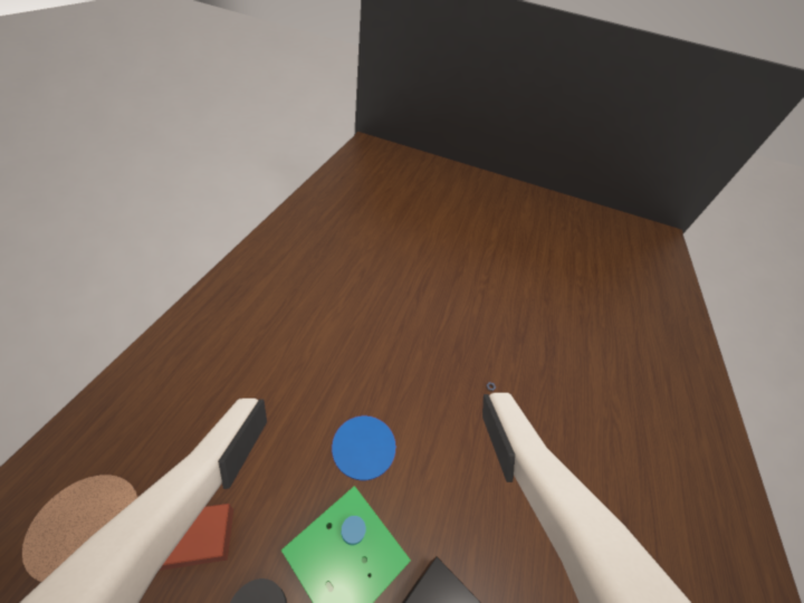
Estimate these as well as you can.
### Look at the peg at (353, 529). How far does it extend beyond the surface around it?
Roughly 0.5 inches

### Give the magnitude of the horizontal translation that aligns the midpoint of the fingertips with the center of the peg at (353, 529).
Roughly 1.1 inches

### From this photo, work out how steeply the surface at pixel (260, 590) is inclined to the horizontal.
Roughly 0 degrees

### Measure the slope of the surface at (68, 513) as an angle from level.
Roughly 0 degrees

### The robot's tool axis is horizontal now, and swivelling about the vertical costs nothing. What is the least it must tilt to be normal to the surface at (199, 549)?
Roughly 90 degrees

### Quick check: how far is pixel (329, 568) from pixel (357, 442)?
Roughly 5.8 inches

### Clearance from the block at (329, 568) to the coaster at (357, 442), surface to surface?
Roughly 0.6 inches

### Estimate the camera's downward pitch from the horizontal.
Roughly 48 degrees

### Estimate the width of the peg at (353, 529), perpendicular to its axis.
Roughly 1.0 inches

